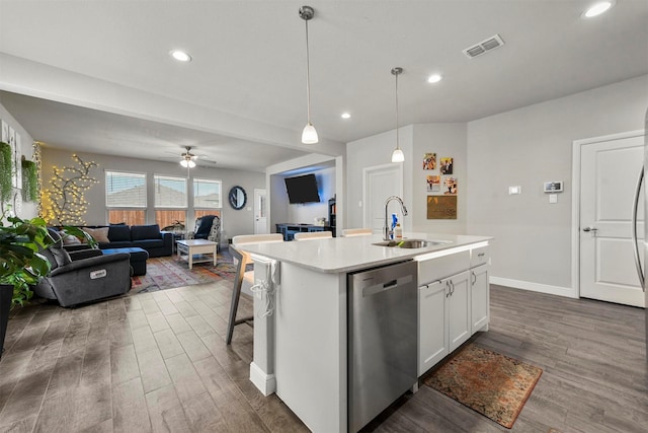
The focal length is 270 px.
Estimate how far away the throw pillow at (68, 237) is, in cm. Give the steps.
Edge pixels: (59, 232), (80, 244)
Physical size ≈ 37.8 cm
Apparent size = sqrt((80 - 59)^2 + (244 - 232)^2) = 24 px
Distance from the camera = focal length * physical size / apparent size = 270 * 37.8 / 24 = 425.2 cm
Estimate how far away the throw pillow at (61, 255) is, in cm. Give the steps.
Edge pixels: (52, 247), (62, 266)
Physical size ≈ 24.0 cm
Apparent size = sqrt((62 - 52)^2 + (266 - 247)^2) = 21 px
Distance from the camera = focal length * physical size / apparent size = 270 * 24.0 / 21 = 308.6 cm
